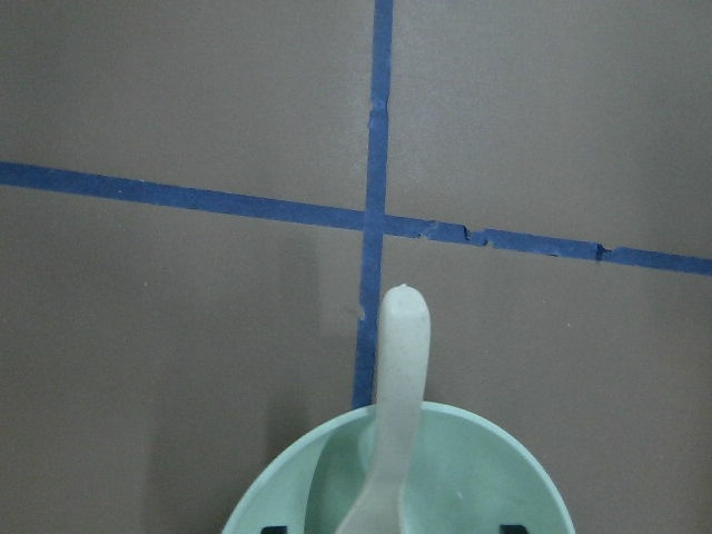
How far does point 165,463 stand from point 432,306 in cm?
13.4

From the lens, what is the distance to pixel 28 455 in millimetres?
198

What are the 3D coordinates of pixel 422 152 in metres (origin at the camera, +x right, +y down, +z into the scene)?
(0.033, -0.059, 0.259)

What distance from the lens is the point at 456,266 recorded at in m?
0.25

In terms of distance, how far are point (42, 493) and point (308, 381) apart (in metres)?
0.11

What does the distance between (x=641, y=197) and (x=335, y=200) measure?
174 millimetres

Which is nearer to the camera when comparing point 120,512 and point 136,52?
point 120,512

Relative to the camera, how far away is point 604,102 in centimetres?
29.2

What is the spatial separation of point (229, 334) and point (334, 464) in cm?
7.0

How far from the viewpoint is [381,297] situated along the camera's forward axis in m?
0.24

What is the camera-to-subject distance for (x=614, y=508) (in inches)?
9.98

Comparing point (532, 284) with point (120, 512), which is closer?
point (120, 512)

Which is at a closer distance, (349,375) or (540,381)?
(349,375)

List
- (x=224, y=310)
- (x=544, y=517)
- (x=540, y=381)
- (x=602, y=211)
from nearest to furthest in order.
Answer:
(x=544, y=517)
(x=224, y=310)
(x=540, y=381)
(x=602, y=211)

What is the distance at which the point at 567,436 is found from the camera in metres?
0.25

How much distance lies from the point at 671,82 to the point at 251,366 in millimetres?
290

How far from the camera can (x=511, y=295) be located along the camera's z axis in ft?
0.85

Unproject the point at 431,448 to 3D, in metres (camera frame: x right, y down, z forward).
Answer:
(0.030, 0.072, 0.208)

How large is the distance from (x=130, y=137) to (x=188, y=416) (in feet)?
0.40

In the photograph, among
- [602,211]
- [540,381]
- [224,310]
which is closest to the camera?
[224,310]

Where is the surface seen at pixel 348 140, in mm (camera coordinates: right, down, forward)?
(-4, -63, 250)

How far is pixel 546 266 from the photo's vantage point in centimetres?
26.6

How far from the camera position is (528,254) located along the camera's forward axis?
0.26 m
